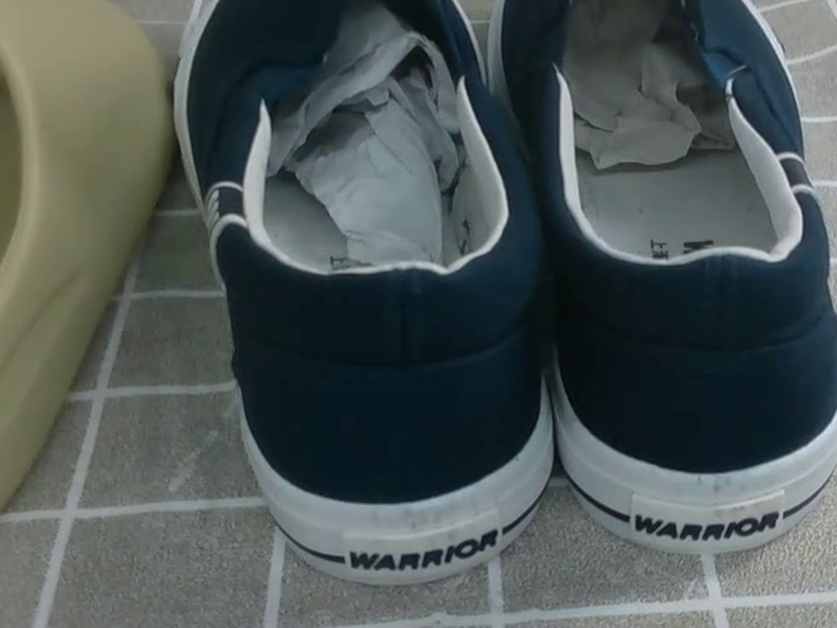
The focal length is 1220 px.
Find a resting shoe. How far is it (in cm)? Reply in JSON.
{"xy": [350, 145], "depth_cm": 30.2}
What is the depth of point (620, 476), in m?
0.274
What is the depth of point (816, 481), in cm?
27.8
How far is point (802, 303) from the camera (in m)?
0.244
